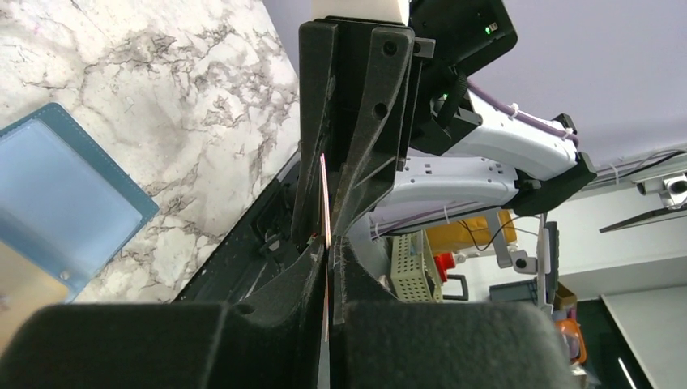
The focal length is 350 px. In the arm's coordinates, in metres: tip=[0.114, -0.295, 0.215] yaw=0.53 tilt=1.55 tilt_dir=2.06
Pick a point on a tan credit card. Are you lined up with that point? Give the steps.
Tan credit card: pixel (32, 291)
Spot straight below the gripper: (39, 316)
Error right in the picture ≈ -0.015 m
Error up in the picture ≈ 0.009 m
Picture right, in the arm's axes = (cos(yaw), sin(yaw)) = (cos(0.53), sin(0.53)) = (0.863, 0.506)
Picture up, in the arm's axes = (-sin(yaw), cos(yaw)) = (-0.506, 0.863)
Move = error right × picture right + error up × picture up = -0.015 × (0.863, 0.506) + 0.009 × (-0.506, 0.863) = (-0.017, 0.000) m
Goal = tip + move = (0.114, -0.295) + (-0.017, 0.000) = (0.097, -0.295) m
Length of the move = √((-0.017)² + 0.000²) = 0.017 m
Lined up (within 0.02 m)? 0.017 < 0.02, so yes
